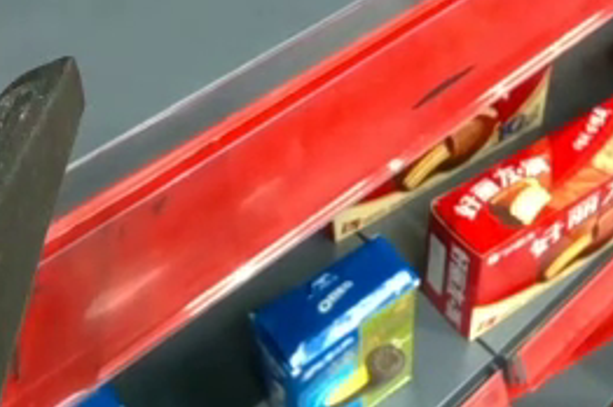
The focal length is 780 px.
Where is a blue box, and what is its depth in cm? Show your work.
Pixel: (333, 330)
Endpoints: (270, 389), (413, 301)
Size in the image = √((413 - 270)² + (389 - 301)²) = 168 px
Real size ≈ 10.8 cm
Distance = focal length · real size / size in the image = 780 · 10.8 / 168 = 50.1 cm
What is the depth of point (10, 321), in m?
0.098
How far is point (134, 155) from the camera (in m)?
0.183
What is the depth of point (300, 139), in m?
0.199
